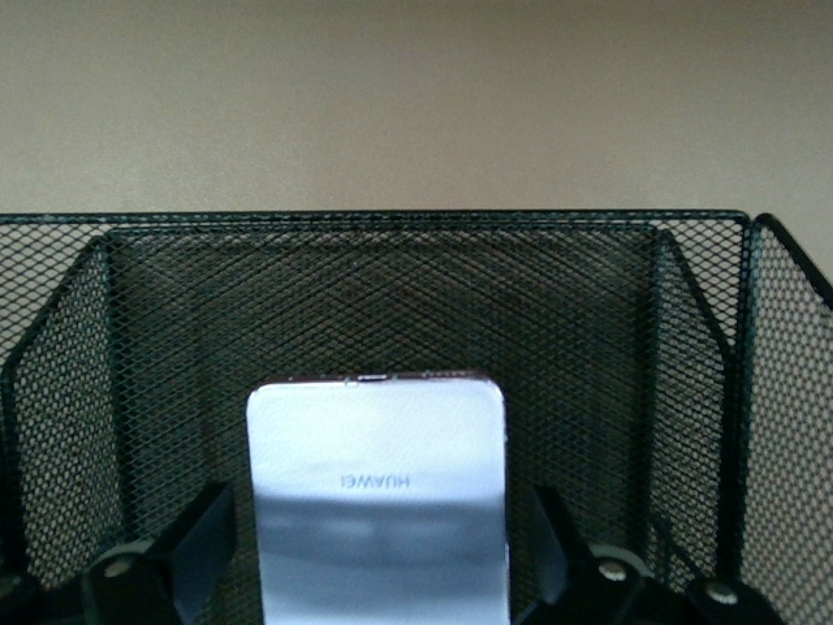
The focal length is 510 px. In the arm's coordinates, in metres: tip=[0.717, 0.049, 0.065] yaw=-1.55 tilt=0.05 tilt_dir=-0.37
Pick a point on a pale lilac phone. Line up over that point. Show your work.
Pale lilac phone: at (376, 516)
Going straight down, the gripper lands at: (386, 497)
Gap right in the image ≈ -0.002 m
Gap up in the image ≈ 0.005 m, after correcting for the viewing angle (in raw pixels, the point is below the landing spot)
Image right, in the arm's axes = (cos(yaw), sin(yaw)) = (cos(-1.55), sin(-1.55)) = (0.021, -1.000)
Image up, in the arm's axes = (-sin(yaw), cos(yaw)) = (1.000, 0.021)
Move = gap right × image right + gap up × image up = -0.002 × (0.021, -1.000) + 0.005 × (1.000, 0.021) = (0.005, 0.002) m
Goal = tip + move = (0.717, 0.049) + (0.005, 0.002) = (0.722, 0.051) m
Length of the move = √(0.005² + 0.002²) = 0.005 m
Lined up before the move (within 0.02 m)? 0.005 < 0.02, so yes
